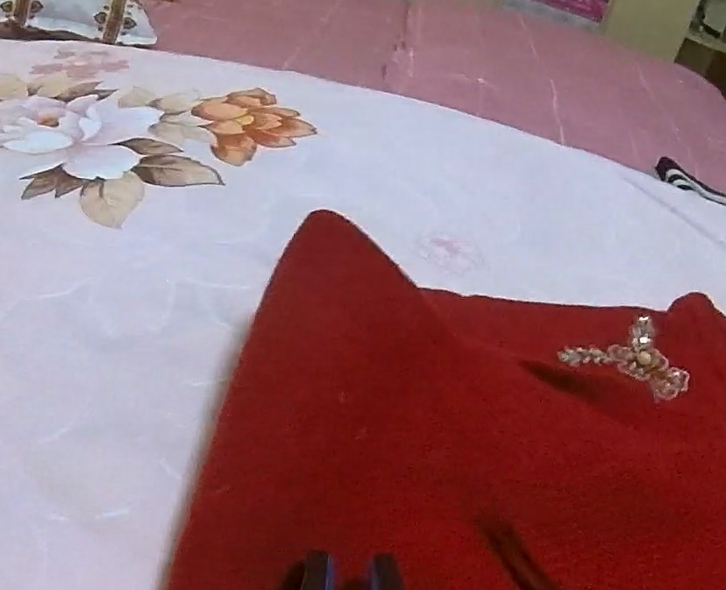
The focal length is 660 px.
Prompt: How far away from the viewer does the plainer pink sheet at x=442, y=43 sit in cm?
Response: 130.7 centimeters

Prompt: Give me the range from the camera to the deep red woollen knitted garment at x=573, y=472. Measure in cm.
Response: 18.3 centimeters

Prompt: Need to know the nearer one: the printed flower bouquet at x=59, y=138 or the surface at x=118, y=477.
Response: The surface at x=118, y=477

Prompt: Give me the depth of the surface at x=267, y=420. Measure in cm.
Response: 16.8 centimeters

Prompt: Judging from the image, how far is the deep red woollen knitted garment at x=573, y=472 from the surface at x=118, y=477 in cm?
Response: 13.6 centimeters

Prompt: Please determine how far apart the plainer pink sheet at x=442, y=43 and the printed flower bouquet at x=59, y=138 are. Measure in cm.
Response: 113.4 centimeters

